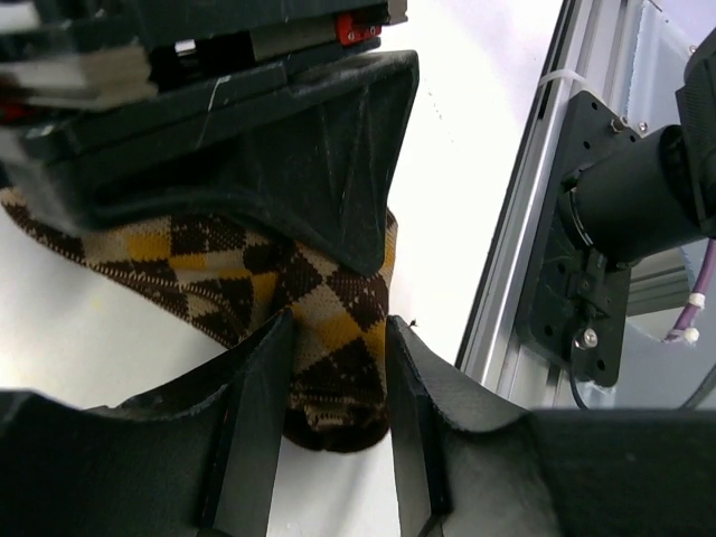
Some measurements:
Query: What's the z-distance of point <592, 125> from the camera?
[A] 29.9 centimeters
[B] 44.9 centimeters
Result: [A]
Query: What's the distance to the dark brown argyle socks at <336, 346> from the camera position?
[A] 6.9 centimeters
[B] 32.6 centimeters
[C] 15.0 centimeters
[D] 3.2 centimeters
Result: [C]
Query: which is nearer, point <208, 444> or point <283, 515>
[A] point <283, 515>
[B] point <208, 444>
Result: [B]
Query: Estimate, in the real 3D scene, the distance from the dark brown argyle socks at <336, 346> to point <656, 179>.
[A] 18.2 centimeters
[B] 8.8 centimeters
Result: [A]
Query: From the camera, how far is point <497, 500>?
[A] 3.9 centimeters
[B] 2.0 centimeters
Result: [A]
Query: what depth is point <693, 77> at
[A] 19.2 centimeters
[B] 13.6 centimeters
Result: [A]
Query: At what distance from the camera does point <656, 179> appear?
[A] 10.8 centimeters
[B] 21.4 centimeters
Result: [B]
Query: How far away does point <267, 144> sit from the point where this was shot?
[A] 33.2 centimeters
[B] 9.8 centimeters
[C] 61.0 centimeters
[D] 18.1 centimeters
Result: [B]
